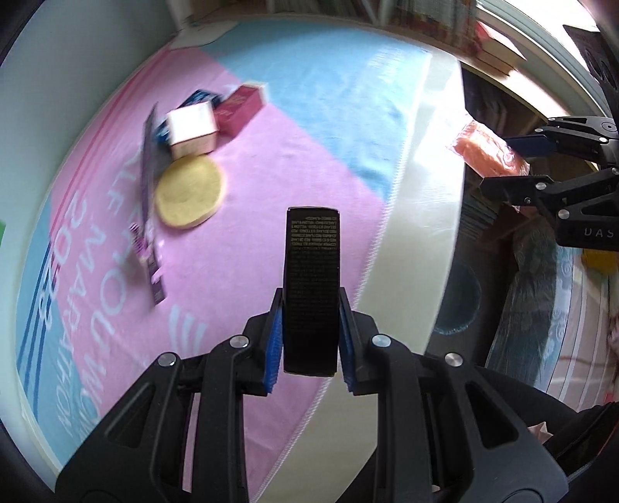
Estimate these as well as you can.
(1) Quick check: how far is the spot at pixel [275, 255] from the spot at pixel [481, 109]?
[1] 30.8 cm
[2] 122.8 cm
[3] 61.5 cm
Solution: 3
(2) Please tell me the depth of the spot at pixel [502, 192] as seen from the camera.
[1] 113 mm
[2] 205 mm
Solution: 1
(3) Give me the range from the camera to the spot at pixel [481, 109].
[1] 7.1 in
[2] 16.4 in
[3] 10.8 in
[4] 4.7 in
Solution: 2
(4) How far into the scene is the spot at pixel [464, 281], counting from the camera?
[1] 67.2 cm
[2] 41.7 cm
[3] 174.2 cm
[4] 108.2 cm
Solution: 1
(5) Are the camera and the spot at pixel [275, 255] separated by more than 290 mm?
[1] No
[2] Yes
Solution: 1
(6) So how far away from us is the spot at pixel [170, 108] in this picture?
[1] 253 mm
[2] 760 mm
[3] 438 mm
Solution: 1
